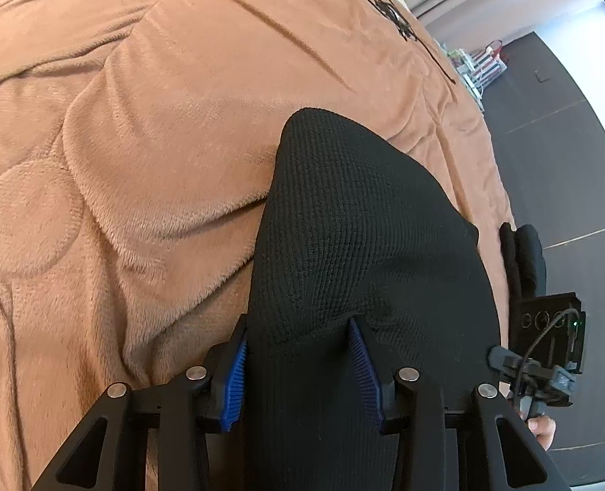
Q1. If you stretched a string from the surface at (231,352) straight to the surface at (149,308), how long would it be?
1: 3.6 inches
2: 2.2 inches
3: 0.8 inches
4: 1.3 inches
A1. 4

Q2. Report the depth value at the surface at (124,237).
1: 5.8 inches
2: 1.9 inches
3: 3.3 inches
A2. 3

Q3. Estimate the distance that separates the surface at (124,237) and the surface at (111,251). [inches]
A3. 0.3 inches.

